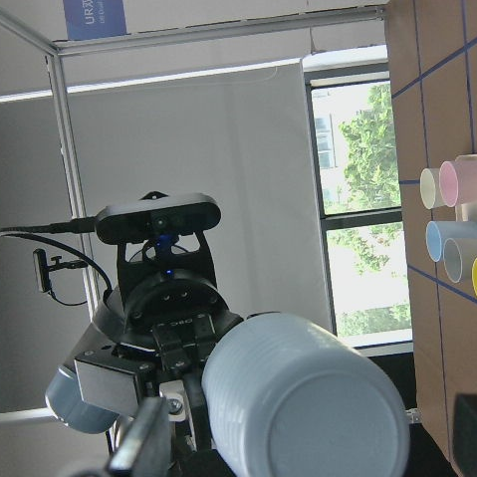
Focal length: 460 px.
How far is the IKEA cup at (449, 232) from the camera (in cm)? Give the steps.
Real span ~ 9.4 cm
Endpoints: (427, 245), (470, 221)
Span in the image = sqrt((470 - 427)**2 + (245 - 221)**2) = 49 px
Distance = focal length * real span / span in the image = 460 * 9.4 / 49 = 88.2 cm
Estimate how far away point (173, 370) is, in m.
0.237
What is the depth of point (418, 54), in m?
1.056
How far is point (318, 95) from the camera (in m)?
2.382
